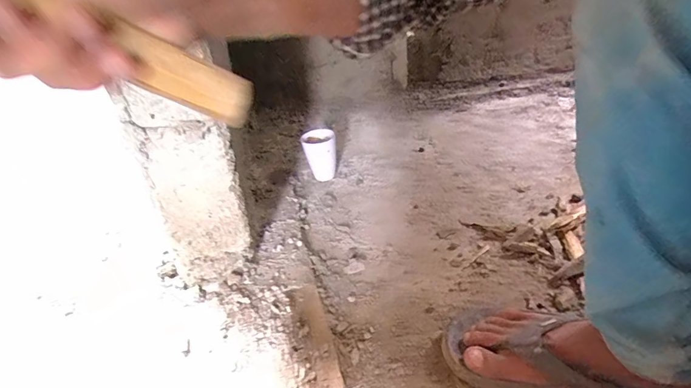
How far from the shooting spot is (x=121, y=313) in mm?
591

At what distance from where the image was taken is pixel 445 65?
124.7 centimetres

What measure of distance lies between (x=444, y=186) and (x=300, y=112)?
0.533m

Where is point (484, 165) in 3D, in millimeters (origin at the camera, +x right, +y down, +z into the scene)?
(321, -66, 909)

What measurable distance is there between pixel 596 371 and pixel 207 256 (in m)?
0.519

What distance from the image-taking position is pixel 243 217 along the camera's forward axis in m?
0.578

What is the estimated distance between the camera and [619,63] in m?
0.240

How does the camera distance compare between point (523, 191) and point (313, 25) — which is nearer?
point (313, 25)

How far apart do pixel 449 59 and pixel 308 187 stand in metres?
0.688

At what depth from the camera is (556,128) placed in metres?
1.047

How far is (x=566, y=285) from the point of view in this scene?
569 mm

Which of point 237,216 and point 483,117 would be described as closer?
point 237,216

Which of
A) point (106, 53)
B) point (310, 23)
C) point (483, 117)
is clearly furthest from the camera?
point (483, 117)

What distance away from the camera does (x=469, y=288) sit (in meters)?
0.594

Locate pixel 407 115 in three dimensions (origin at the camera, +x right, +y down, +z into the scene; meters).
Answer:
(0.189, -0.238, 1.196)

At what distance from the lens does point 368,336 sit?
1.725ft

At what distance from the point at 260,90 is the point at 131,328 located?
656mm

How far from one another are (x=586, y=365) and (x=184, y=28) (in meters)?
0.508

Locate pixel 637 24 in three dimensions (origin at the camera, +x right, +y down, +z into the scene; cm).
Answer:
(16.6, -9.6, 22.4)

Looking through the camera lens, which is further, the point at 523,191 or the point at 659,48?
the point at 523,191

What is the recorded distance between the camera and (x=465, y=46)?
1242 mm

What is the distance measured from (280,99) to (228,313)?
699mm

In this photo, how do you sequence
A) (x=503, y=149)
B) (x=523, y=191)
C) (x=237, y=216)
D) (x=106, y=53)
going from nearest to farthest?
(x=106, y=53)
(x=237, y=216)
(x=523, y=191)
(x=503, y=149)
